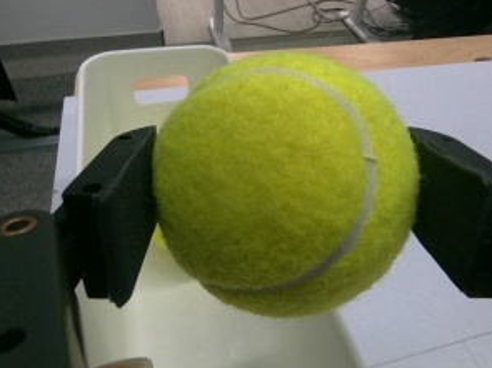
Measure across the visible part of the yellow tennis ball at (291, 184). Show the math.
Real span ≈ 6.9 cm
Edge pixels: (154, 184), (419, 184)
Apparent span = 419 - 154 = 265 px
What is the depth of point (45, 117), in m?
1.380
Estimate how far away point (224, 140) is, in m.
0.083
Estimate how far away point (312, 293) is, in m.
0.086
